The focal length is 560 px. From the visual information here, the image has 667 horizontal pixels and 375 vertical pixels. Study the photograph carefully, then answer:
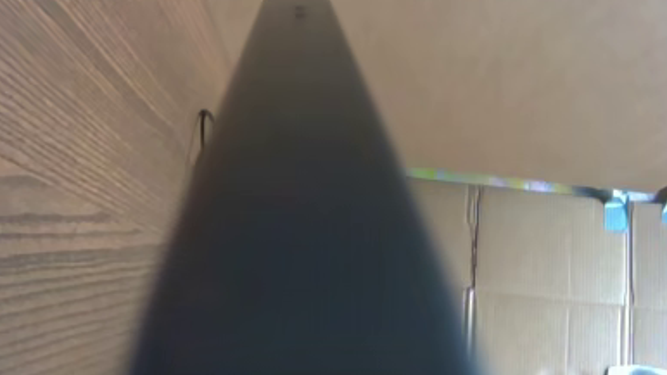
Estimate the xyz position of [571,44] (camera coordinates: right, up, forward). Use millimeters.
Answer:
(259, 157, 635)

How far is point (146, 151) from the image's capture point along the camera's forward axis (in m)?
0.443

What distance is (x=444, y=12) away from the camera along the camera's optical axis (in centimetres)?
59.2

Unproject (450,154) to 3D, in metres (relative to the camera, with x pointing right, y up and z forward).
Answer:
(0.208, 0.059, 1.030)

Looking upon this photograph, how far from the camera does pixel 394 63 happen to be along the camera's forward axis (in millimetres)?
703

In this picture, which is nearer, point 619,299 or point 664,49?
point 664,49

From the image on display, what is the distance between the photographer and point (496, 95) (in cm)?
78.0

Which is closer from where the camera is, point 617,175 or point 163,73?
point 163,73

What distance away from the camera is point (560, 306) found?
1142 mm

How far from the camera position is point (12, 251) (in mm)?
266

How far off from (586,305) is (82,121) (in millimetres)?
1077

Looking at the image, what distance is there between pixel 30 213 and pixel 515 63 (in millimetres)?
574

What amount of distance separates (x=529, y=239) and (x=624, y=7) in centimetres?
67.7

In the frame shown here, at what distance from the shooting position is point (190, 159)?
1.917 feet

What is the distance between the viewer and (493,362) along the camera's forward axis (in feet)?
3.697

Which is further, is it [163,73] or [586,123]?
[586,123]

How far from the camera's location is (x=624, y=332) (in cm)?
112.7

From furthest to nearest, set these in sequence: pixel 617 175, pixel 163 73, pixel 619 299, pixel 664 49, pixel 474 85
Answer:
1. pixel 619 299
2. pixel 617 175
3. pixel 474 85
4. pixel 664 49
5. pixel 163 73

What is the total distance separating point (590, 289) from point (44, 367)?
1083 mm

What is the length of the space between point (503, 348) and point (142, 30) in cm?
96.8

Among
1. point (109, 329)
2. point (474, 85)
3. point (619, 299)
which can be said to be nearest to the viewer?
point (109, 329)

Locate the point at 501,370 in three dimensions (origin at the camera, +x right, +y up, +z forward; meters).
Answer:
(0.332, -0.363, 1.123)

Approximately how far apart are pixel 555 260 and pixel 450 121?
46.0 centimetres
